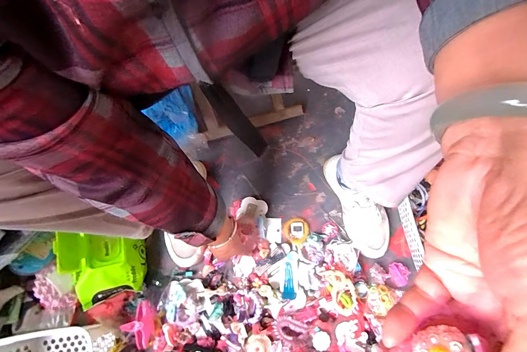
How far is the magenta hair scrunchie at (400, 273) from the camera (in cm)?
56.0
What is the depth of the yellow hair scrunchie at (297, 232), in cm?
60.1
